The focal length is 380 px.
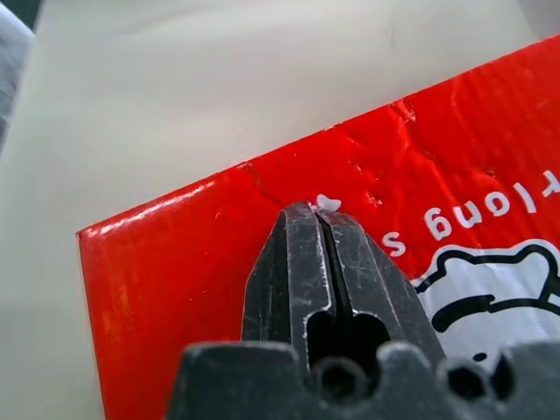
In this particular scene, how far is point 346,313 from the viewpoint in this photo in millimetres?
64

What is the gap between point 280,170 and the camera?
12.0cm

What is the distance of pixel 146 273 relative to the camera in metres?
0.112

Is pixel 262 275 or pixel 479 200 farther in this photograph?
pixel 479 200

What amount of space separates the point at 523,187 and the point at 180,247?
0.336ft

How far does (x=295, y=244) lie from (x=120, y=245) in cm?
6.6

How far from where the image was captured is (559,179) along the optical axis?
0.108 metres

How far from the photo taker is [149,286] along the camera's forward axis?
11.1 cm

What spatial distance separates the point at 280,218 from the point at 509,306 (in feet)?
0.211

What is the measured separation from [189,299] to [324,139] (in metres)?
0.064

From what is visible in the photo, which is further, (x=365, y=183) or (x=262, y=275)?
(x=365, y=183)

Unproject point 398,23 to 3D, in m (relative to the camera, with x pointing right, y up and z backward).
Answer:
(0.075, 0.118, -0.238)

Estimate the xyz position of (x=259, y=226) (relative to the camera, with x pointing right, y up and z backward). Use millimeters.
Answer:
(-6, -5, -116)

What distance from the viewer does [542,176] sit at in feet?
0.360

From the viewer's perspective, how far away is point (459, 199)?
4.35 inches

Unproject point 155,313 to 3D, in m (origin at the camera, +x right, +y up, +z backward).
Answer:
(-0.035, -0.029, -0.109)

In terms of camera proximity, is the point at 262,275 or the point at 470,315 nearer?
the point at 262,275

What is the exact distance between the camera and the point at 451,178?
0.114 meters

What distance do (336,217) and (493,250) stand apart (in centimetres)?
4.6

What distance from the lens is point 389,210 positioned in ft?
0.373
